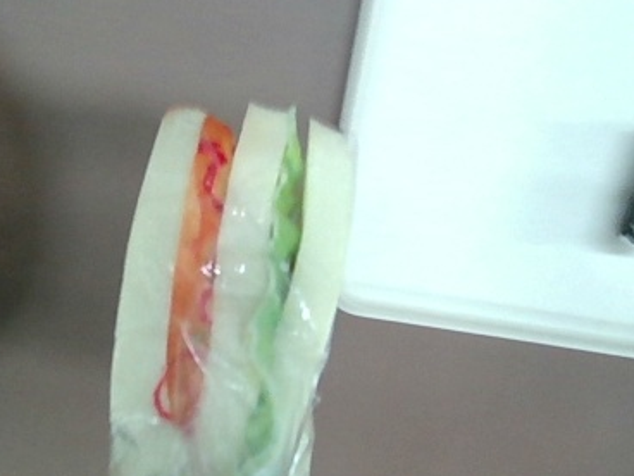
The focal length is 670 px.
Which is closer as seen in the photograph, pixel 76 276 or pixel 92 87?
pixel 92 87

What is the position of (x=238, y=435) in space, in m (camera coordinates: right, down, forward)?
(-0.014, 0.035, 0.116)

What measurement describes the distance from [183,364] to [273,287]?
0.022 meters

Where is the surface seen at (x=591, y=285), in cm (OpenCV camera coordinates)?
(17.6, 3.1, 42.8)

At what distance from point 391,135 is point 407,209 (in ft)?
0.153

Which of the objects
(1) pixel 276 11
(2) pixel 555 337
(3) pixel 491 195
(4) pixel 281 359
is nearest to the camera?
(4) pixel 281 359

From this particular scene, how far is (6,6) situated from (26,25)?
0.048 ft

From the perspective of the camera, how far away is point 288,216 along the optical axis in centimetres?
13.6

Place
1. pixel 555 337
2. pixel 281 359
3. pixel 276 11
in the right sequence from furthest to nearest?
1. pixel 555 337
2. pixel 276 11
3. pixel 281 359

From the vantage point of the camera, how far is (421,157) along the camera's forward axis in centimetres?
40.5

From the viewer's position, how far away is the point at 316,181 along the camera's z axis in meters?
0.140

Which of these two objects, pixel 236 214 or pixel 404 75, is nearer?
pixel 236 214

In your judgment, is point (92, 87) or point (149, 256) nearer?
point (149, 256)

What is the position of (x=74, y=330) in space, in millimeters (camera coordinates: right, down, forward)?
(-160, 61, 436)

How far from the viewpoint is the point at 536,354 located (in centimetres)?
44.4

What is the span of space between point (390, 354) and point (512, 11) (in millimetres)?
223

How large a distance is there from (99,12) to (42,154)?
9.1 cm

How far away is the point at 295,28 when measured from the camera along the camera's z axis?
0.387 metres

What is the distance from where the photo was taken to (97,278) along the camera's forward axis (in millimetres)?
426

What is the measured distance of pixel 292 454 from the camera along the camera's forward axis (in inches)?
4.85

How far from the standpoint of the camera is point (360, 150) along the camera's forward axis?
0.404m

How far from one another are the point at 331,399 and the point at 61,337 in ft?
0.607

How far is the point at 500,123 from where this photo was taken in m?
0.399
